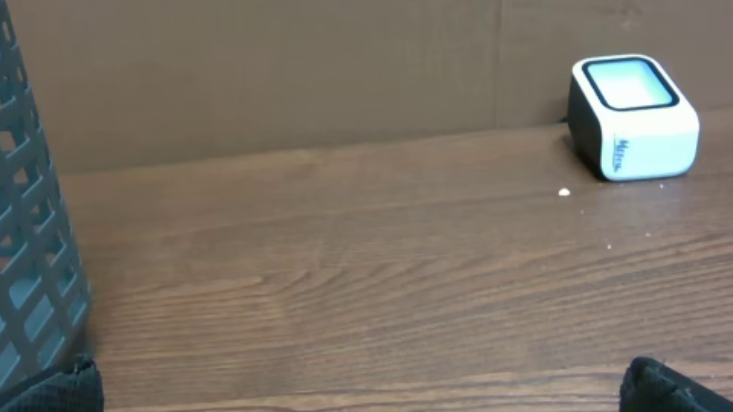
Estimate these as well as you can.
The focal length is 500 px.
**Camera-wise, the spot at 238,130 or the spot at 226,193, which is closer?**
It looks like the spot at 226,193 is nearer.

**Tell me the distance between the spot at 454,304 and the spot at 284,75. A rough figure will do.**
Close to 0.37 metres.

**distance from camera to the spot at 454,304? A rough figure will do.**
Approximately 0.36 metres.

**Say the depth of the spot at 284,75. A rough figure will do.**
0.59 metres from the camera.

**what is distance of the spot at 263,305 to the camera
A rough figure will do.**
Depth: 0.37 metres.

**How distant is the spot at 263,305 from the spot at 226,193? A rough figure will do.**
About 0.20 metres apart.

**Find the distance between the spot at 274,395 and the camera. A rough figure will do.**
That's 0.30 metres.

**Tell me how far into the scene the spot at 37,45 sits, measured from the camera. A rough figure will do.**
Somewhere near 0.57 metres.

